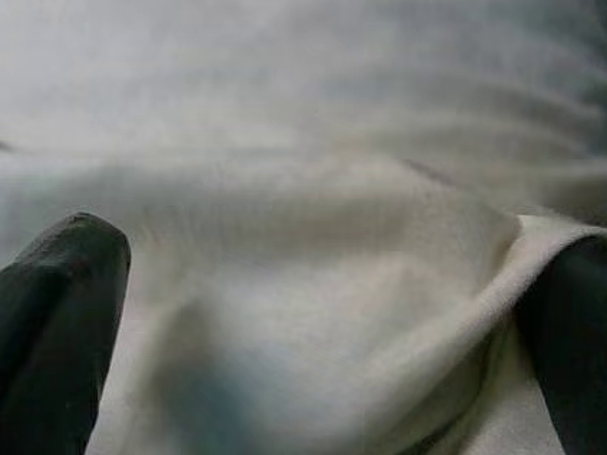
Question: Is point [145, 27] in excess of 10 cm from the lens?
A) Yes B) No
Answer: A)

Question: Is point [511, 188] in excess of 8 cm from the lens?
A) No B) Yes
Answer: B)

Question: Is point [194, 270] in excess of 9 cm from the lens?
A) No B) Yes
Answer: B)

